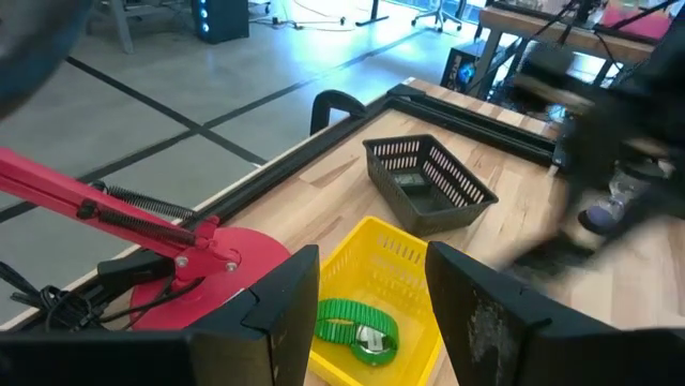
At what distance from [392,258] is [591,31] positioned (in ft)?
5.419

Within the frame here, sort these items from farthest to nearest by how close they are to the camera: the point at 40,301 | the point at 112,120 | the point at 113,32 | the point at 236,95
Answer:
the point at 113,32 → the point at 236,95 → the point at 112,120 → the point at 40,301

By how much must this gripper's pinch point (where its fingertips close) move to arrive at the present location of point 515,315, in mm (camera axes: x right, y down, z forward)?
(21, 2, -47)

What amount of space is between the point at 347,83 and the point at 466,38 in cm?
227.7

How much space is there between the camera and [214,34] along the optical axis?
10.792 ft

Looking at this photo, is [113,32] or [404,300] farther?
[113,32]

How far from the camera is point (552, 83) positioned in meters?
0.203

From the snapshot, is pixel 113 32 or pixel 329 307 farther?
pixel 113 32

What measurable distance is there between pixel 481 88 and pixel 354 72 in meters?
1.516

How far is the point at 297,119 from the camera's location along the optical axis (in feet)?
7.694

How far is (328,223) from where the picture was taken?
1.375 feet

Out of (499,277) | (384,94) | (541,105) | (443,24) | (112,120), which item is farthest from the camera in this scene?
(443,24)

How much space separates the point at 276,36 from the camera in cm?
361.5

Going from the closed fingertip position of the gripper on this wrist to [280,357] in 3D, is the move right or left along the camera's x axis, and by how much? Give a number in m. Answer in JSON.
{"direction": "left", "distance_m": 0.022}

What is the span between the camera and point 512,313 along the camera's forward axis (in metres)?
0.063

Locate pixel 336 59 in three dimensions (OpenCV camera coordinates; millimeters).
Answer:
(-79, -1304, 3304)

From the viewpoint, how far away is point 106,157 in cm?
182.4

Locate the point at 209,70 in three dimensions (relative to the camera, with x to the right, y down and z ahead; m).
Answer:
(-1.110, -1.030, 2.821)

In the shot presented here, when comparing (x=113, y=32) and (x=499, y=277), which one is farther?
(x=113, y=32)

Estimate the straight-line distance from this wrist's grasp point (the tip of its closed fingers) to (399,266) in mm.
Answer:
252

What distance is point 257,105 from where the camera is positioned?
7.999 ft

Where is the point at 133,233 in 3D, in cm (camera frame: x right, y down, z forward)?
(-14.3, 2.5, 23.2)

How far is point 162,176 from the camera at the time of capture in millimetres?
1754

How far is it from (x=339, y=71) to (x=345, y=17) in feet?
5.680

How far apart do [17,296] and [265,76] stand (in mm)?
2817

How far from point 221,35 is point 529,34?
283.9 centimetres

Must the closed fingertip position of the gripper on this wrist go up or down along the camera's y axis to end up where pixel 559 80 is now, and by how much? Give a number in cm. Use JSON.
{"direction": "up", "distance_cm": 8.6}
